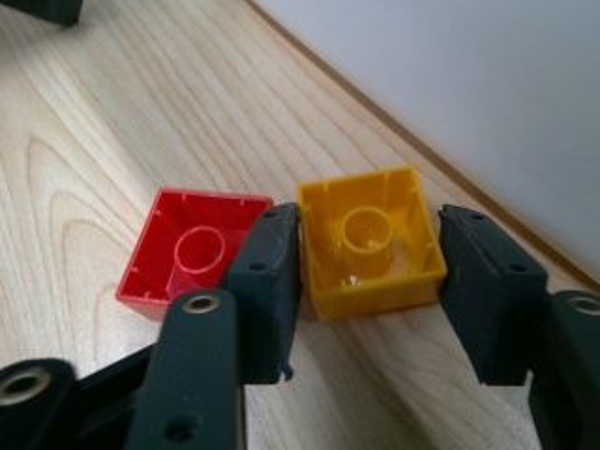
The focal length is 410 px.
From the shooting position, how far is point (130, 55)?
181mm

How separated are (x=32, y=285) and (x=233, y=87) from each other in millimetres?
97

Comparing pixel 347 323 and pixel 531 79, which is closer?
pixel 531 79

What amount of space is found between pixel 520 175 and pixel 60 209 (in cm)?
14.4

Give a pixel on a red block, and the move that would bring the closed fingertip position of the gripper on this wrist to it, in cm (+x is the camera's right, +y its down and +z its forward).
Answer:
(186,248), offset (-4.5, -0.3, -1.6)

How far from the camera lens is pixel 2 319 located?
12.7 centimetres

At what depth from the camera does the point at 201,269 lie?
99 millimetres

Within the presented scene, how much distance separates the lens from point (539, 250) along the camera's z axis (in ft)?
0.367

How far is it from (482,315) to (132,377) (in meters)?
0.062

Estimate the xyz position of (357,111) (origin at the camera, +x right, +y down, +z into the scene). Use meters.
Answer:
(0.021, -0.042, 0.148)

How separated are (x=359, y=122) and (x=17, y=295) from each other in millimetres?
122

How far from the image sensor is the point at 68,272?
132 millimetres

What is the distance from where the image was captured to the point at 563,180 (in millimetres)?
83

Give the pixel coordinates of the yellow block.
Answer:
(370, 240)

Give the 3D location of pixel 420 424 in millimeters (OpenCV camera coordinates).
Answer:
(29, 49, 96)

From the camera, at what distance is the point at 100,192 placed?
0.146m

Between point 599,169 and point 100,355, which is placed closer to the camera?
point 599,169

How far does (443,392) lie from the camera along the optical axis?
3.88 inches
